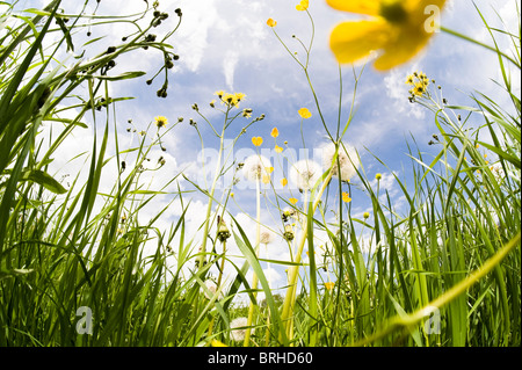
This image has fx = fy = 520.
the cluster of yellow flowers at (230,98) depth beyond the spot at (342,31)	393 mm
the dandelion seed at (343,160) depth beyond the spot at (403,53)	371 mm
the spot at (415,12) camera distance	234 mm
